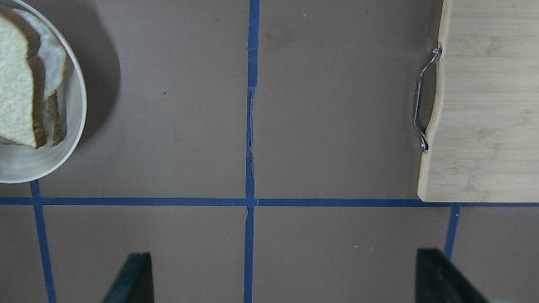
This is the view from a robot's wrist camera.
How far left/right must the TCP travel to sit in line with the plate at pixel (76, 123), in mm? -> left: 195 mm
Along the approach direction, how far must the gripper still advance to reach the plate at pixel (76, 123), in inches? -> about 11.7 in
